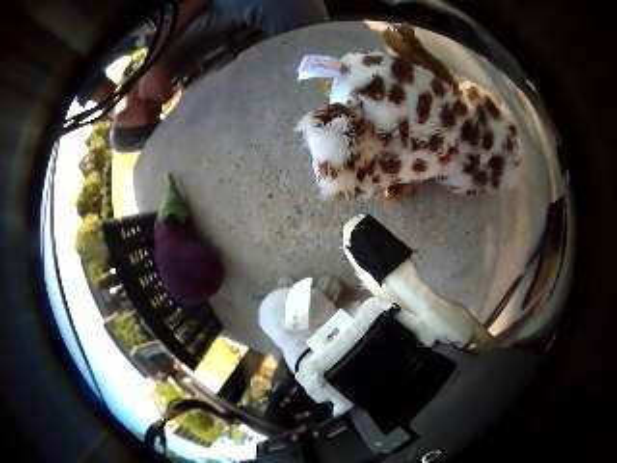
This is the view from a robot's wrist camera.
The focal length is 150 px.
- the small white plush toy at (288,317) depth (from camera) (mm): 111
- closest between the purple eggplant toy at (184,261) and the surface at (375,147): surface at (375,147)
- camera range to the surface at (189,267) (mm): 143
